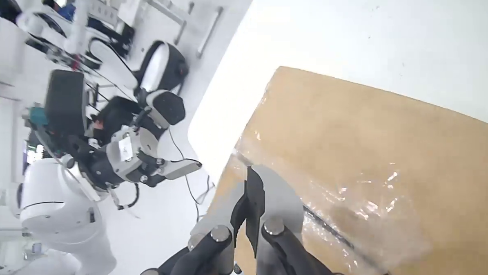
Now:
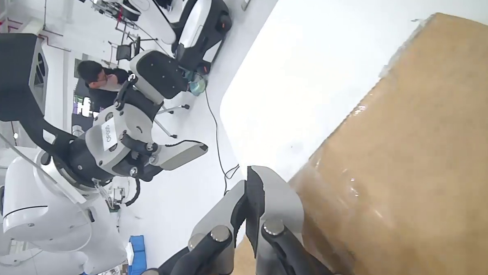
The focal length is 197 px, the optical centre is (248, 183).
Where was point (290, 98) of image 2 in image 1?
[240, 118]
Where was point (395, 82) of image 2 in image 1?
[269, 92]
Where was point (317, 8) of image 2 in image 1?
[250, 60]
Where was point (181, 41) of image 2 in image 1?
[142, 86]
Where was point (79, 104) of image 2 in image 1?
[30, 152]
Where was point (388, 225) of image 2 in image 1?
[274, 144]
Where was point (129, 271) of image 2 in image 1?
out of view
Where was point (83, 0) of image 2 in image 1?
[45, 51]
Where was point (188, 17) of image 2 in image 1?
[148, 65]
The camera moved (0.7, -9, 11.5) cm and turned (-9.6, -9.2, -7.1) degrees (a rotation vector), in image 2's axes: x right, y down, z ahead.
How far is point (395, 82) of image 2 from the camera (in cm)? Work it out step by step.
Match in image 1: (269, 92)
Lens distortion: too large to triangulate
Estimated depth ≈ 8.5 cm
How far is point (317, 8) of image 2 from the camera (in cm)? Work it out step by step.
Match in image 1: (250, 60)
Lens distortion: too large to triangulate
Estimated depth ≈ 31.5 cm
